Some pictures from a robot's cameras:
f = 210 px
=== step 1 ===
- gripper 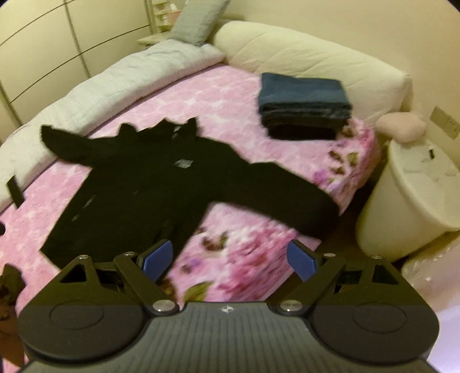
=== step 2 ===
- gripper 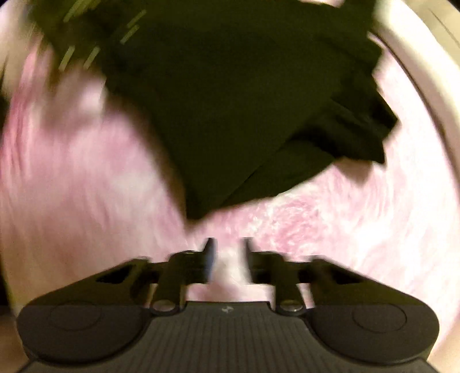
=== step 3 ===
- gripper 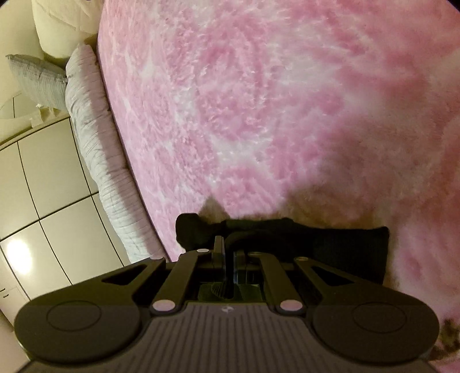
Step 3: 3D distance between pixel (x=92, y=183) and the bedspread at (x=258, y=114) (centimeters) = 195.0
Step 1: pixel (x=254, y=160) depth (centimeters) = 67.3
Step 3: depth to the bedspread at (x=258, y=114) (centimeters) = 16.7
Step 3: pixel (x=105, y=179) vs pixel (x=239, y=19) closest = pixel (x=239, y=19)
